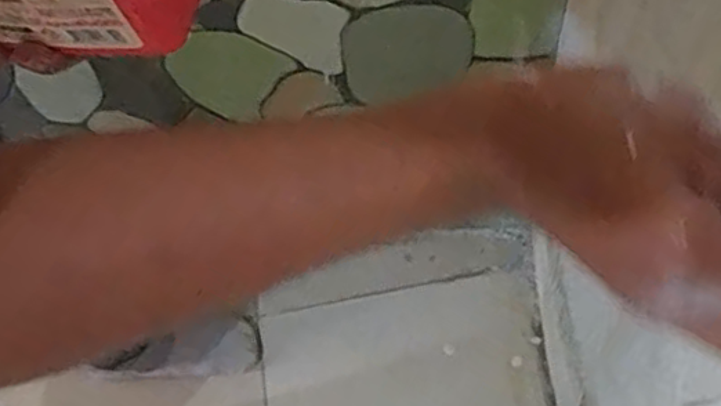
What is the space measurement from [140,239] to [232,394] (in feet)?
3.426

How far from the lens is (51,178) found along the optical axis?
26.9cm

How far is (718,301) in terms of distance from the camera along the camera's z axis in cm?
22.2

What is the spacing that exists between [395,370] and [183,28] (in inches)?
36.53

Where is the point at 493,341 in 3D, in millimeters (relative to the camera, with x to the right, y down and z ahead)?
(205, 209, 1200)

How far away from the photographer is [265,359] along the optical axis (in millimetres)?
1244

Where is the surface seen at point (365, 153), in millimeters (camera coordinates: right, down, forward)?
(2, -17, 260)

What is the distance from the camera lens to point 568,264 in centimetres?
95.6

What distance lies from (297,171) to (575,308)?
734 millimetres

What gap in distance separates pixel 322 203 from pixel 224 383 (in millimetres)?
1063

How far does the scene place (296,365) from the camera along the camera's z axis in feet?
4.076

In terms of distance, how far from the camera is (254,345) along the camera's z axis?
47.99 inches

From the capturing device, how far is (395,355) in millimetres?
1225

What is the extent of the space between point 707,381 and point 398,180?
35.3cm

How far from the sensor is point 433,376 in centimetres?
120.0

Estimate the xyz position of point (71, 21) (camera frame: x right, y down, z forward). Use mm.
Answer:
(-124, -78, 334)

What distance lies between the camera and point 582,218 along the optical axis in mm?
237
